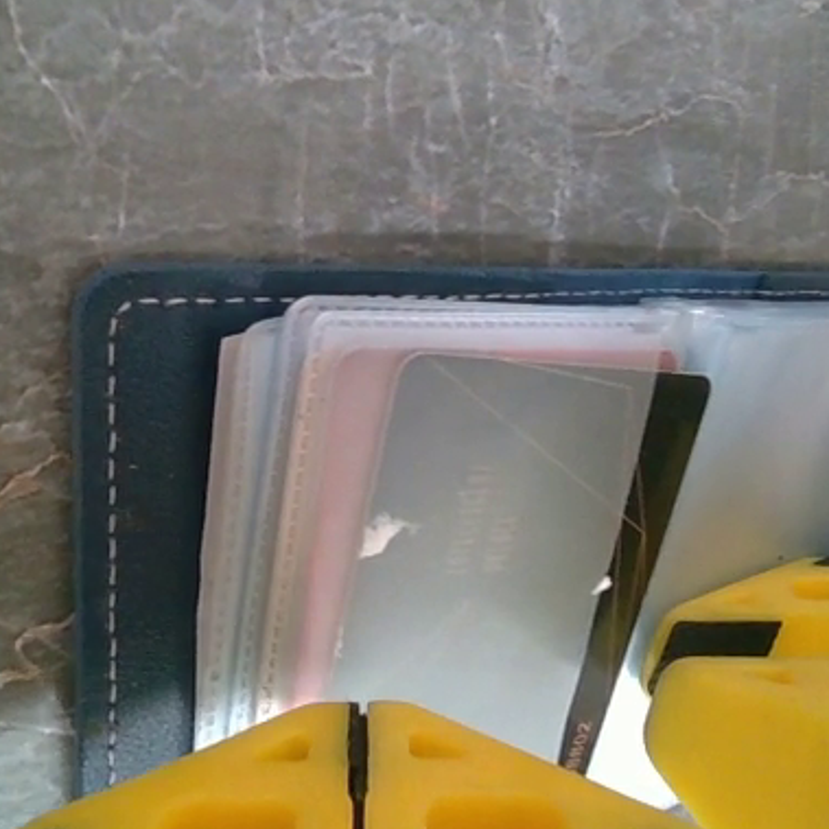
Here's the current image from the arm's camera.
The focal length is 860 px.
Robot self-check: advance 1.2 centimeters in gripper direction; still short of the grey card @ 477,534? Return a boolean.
True

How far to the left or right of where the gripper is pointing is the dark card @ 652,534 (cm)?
Right: 4.3 centimeters.

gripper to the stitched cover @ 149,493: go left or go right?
Left.

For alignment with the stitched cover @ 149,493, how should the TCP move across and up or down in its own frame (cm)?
Left: 2.2 centimeters, then up: 2.6 centimeters.

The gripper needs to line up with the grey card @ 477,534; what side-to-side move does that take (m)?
Right: 0.015 meters.

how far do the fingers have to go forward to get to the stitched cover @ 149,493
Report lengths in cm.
0.9 centimeters.

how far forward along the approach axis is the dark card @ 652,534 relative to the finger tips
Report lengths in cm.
3.8 centimeters.

